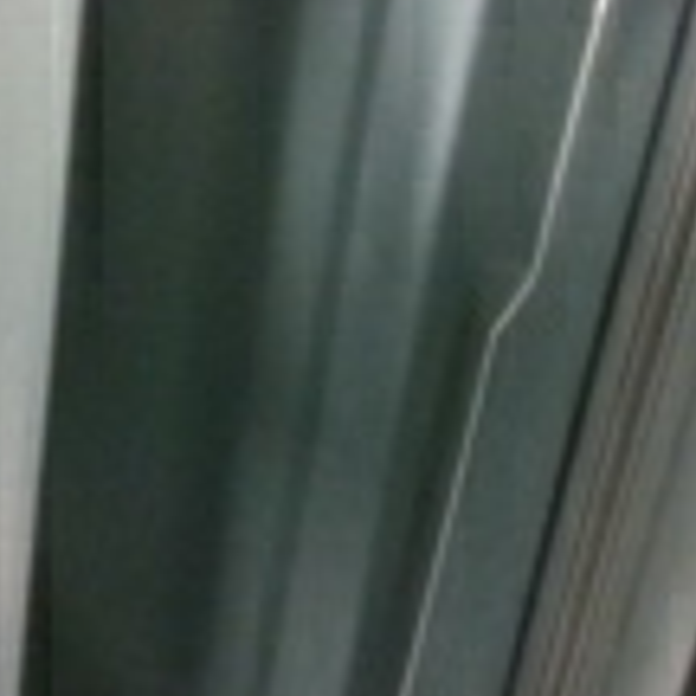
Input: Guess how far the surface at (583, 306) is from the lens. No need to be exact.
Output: ~24 centimeters.
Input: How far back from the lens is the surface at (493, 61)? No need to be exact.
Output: ~22 centimeters.
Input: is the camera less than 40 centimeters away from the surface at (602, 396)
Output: Yes.
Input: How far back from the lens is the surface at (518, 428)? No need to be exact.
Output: ~25 centimeters.
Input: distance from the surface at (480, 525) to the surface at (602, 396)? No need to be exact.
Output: ~5 centimeters.
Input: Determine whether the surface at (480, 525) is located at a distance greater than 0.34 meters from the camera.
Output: No.
